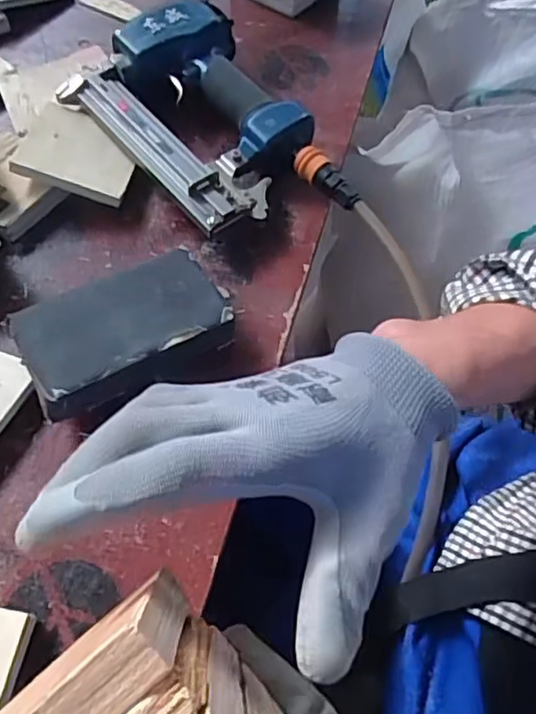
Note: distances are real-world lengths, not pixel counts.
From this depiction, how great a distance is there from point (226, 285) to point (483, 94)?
454 mm

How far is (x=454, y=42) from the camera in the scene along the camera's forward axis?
0.751 meters

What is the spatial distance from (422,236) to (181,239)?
0.235 metres

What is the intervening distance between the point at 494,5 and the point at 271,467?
26.74 inches

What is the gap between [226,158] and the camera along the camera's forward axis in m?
0.499

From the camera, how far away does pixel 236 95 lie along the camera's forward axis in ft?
1.780

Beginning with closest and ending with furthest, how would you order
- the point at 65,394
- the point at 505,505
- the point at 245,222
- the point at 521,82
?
the point at 65,394 < the point at 505,505 < the point at 245,222 < the point at 521,82

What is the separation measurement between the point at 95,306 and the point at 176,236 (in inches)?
4.65

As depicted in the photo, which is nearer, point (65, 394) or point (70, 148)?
point (65, 394)

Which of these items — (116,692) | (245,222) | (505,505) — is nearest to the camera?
(116,692)

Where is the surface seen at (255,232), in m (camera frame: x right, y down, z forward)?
(-0.011, -0.102, 0.500)

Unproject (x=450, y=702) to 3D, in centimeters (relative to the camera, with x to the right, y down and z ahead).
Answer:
(11.9, 22.6, 40.4)

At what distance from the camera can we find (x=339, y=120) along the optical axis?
58.2 cm

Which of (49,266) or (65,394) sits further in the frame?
(49,266)

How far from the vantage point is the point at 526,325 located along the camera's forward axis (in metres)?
0.316

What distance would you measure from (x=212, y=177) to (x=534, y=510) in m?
0.339

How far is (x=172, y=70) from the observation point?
21.28 inches

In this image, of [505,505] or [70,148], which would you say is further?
[70,148]

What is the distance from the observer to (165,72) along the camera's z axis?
1.766 ft

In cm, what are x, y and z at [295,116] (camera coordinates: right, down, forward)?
(2.2, -20.0, 50.6)

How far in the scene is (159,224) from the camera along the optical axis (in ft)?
1.666

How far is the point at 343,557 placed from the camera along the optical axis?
228mm

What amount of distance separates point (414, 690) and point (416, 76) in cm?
67.3
